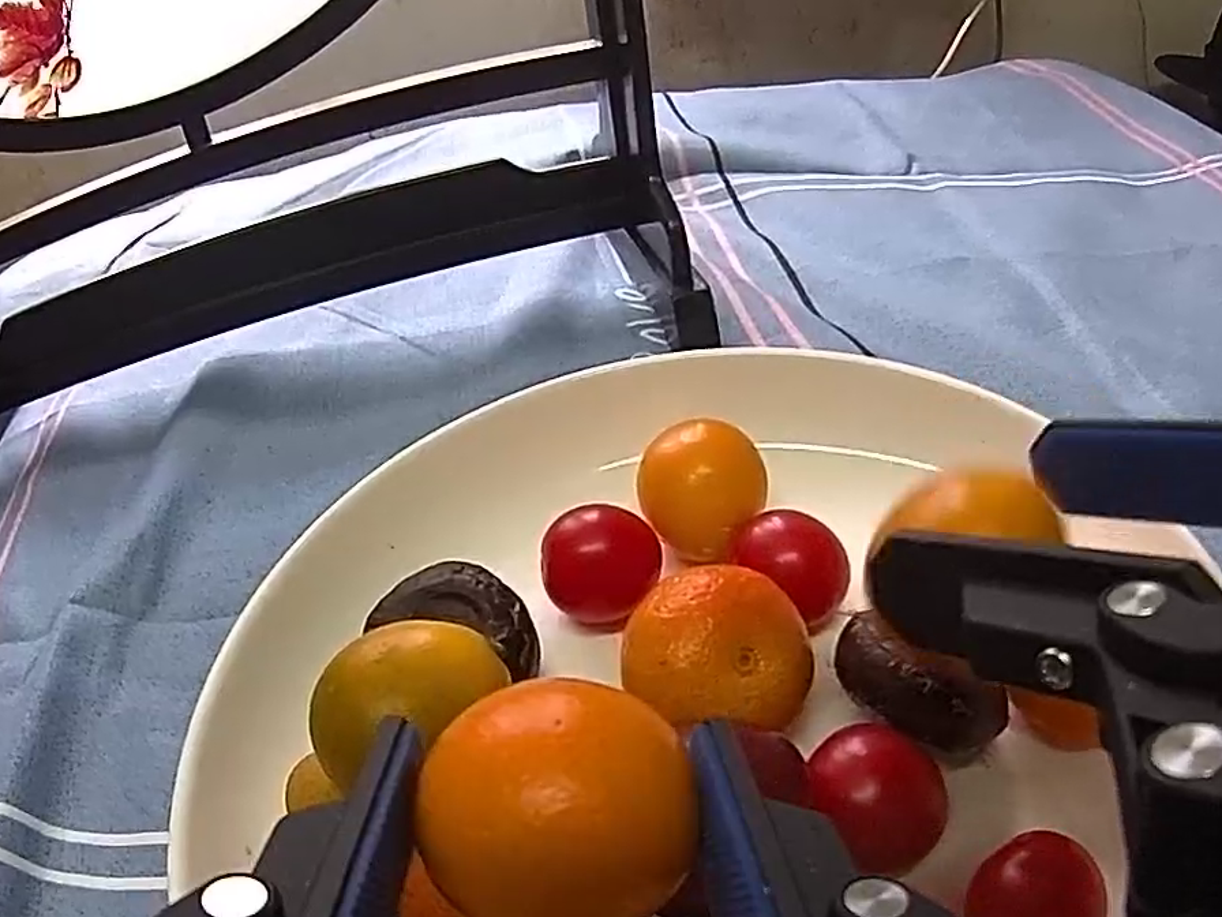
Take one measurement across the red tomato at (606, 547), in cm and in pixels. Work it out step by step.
True size ≈ 3.0 cm
Opposite edges: (559, 607), (634, 513)
Size in the image = √((634 − 559)² + (607 − 513)²) = 120 px
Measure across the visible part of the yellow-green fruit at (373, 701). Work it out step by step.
True size ≈ 3.9 cm
Opposite edges: (310, 735), (487, 642)
Size in the image = √((487 − 310)² + (735 − 642)²) = 200 px
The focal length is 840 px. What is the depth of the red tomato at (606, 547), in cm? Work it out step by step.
Depth = focal length × true size / size in the image = 840 × 3.0 / 120 = 21.0 cm
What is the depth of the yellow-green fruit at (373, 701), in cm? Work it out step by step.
Depth = focal length × true size / size in the image = 840 × 3.9 / 200 = 16.4 cm
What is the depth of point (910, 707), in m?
0.158
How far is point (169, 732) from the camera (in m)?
0.222
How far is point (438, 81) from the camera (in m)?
0.285
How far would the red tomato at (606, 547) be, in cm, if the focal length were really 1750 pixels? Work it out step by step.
Depth = focal length × true size / size in the image = 1750 × 3.0 / 120 = 43.8 cm
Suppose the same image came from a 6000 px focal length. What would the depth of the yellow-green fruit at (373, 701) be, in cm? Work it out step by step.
Depth = focal length × true size / size in the image = 6000 × 3.9 / 200 = 117.0 cm
